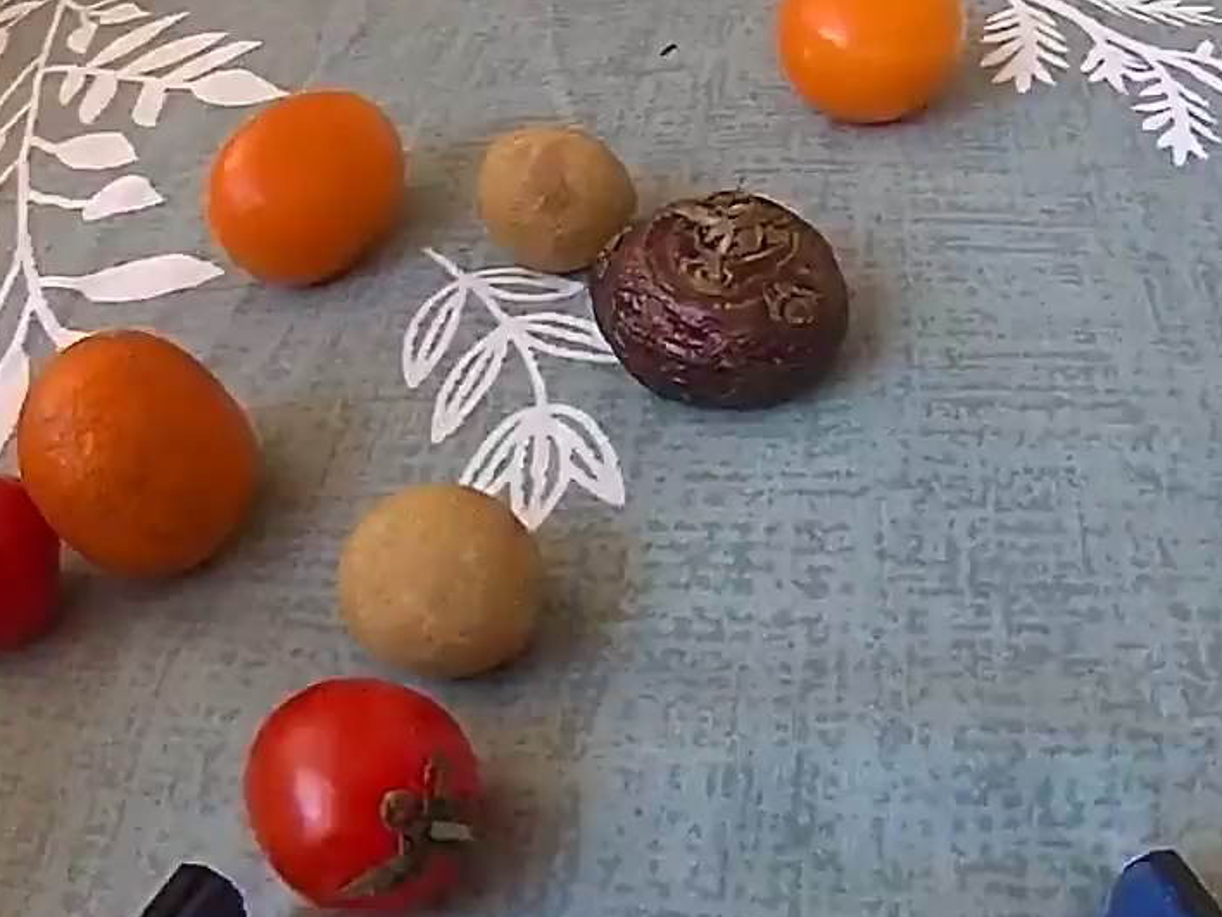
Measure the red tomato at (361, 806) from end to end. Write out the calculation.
True span ≈ 2.5 cm
Edges: (361, 679), (361, 909)
Span in the image = 909 - 679 = 230 px
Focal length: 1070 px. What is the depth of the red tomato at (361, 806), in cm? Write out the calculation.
Depth = focal length × true span / span in the image = 1070 × 2.5 / 230 = 11.6 cm
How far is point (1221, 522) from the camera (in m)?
0.137
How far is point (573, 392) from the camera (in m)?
0.169
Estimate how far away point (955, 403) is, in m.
0.156
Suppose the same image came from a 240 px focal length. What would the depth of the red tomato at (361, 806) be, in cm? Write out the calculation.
Depth = focal length × true span / span in the image = 240 × 2.5 / 230 = 2.6 cm
